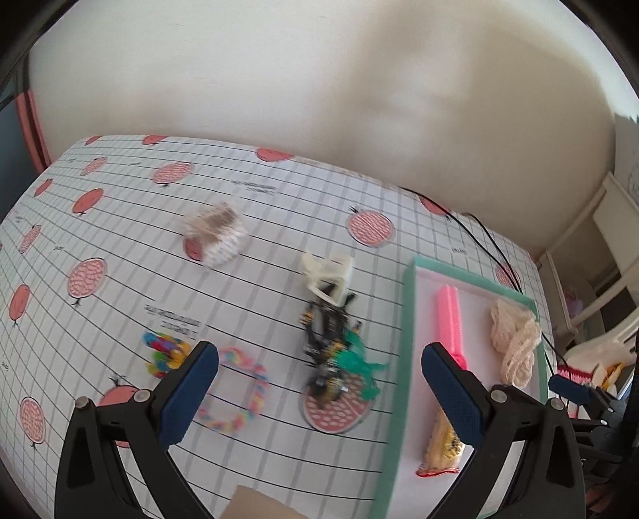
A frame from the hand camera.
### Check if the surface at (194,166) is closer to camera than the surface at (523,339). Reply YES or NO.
NO.

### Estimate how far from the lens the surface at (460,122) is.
31.0 centimetres.

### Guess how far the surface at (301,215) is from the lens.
30.9 centimetres.

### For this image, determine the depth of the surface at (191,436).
15.4 centimetres.

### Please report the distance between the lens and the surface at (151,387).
16.8 centimetres.

